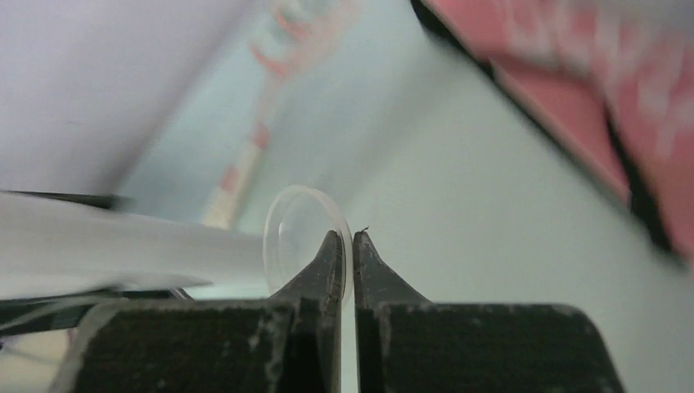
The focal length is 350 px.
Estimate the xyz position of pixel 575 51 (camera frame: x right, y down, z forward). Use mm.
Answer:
(304, -196, 469)

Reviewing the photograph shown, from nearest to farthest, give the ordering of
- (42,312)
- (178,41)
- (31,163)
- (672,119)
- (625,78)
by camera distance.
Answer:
(42,312), (672,119), (625,78), (31,163), (178,41)

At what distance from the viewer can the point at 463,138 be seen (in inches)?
19.55

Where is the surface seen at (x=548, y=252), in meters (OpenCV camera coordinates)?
(0.234, 0.065, 0.412)

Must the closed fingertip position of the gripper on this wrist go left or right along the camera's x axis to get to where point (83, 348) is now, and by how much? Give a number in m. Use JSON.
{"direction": "left", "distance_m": 0.024}

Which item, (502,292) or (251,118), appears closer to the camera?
(502,292)

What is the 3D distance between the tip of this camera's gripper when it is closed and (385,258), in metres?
0.33

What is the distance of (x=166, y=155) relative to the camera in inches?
26.92

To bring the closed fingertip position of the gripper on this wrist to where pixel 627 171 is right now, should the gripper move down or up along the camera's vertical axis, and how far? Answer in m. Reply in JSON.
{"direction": "up", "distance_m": 0.047}

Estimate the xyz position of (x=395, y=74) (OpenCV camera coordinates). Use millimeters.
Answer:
(74, -199, 573)

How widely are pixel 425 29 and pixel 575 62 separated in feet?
0.77

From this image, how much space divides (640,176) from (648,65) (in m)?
0.15

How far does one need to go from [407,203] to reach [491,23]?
11.90 inches

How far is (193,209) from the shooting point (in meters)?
0.61

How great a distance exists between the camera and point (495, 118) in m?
0.49

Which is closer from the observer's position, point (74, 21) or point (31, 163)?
point (74, 21)

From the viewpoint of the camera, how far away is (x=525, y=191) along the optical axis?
0.44 m

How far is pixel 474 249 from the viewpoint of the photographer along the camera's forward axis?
0.44 m

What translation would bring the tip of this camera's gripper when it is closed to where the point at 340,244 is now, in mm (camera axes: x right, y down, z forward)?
(-3, -1, -23)

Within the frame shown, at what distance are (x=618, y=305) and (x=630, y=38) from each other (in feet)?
1.10

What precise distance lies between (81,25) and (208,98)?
0.23m

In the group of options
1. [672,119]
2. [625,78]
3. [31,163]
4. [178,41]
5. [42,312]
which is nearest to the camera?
[42,312]

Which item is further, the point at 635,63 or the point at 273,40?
the point at 273,40

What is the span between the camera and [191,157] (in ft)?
2.16

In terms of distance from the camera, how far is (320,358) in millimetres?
53

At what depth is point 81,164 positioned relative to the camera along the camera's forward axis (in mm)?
683

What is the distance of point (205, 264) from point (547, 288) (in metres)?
0.36
